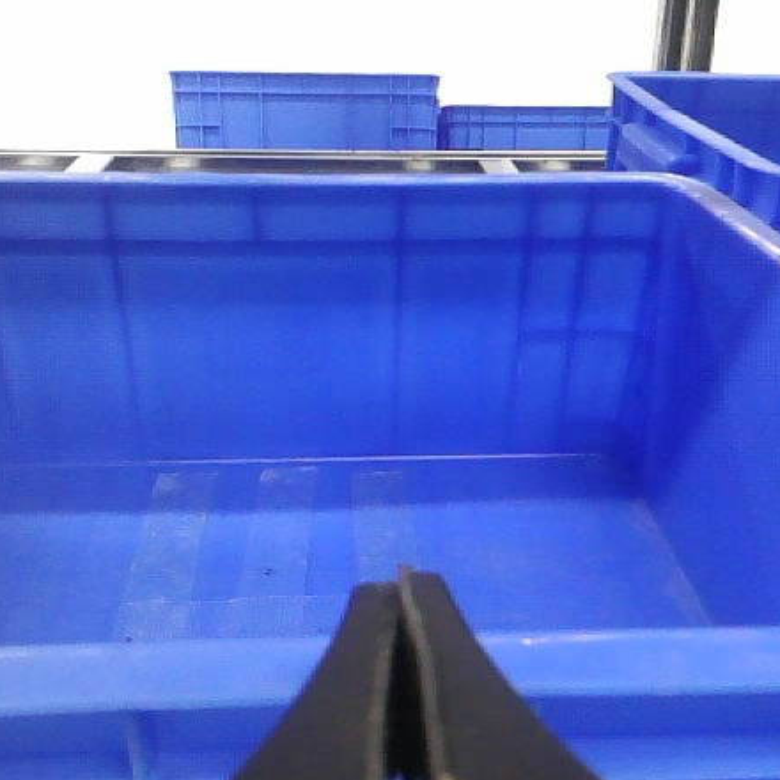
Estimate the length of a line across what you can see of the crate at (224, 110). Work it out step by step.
Real size ≈ 43.1 cm
Edge pixels: (175, 109), (436, 112)
Size in the image = √((436 − 175)² + (112 − 109)²) = 261 px
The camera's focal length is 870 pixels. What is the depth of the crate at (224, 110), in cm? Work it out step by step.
Depth = focal length × real size ÷ size in the image = 870 × 43.1 ÷ 261 = 143.7 cm
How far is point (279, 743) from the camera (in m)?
0.08
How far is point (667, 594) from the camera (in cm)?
40.0
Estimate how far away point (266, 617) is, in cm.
38.7
